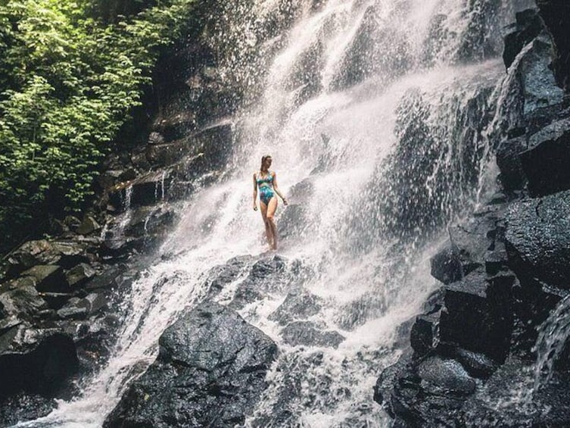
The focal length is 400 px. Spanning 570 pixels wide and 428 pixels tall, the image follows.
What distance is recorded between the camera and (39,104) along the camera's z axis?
11353 millimetres

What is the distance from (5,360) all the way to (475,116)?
966cm

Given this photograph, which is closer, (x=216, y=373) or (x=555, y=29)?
(x=555, y=29)

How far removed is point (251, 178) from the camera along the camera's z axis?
42.1 ft

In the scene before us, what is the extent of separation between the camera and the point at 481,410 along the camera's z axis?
10.8 ft

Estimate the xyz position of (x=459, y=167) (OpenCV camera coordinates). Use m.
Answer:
(3.36, -0.91, 7.79)

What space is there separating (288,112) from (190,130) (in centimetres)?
370

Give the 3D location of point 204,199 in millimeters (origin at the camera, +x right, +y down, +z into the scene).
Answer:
(-2526, -452, 12437)

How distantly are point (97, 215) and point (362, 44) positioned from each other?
1027 centimetres

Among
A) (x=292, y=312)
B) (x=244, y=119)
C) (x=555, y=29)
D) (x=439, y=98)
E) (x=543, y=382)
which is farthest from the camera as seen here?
(x=244, y=119)

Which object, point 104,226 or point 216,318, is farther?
point 104,226

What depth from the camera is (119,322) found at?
8.46 m

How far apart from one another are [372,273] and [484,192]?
2.51 metres

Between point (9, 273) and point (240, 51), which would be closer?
point (9, 273)

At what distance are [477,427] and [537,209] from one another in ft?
6.32

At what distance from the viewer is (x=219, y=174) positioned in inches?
519

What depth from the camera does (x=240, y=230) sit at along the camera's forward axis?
36.1ft

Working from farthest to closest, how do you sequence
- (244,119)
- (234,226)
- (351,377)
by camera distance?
(244,119) → (234,226) → (351,377)

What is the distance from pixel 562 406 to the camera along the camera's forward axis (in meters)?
2.76

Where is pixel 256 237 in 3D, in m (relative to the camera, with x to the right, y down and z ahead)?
(-0.76, 0.61, 10.41)

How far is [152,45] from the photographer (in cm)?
1529

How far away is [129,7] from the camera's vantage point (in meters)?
16.7

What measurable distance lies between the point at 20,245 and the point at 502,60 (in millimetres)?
13522
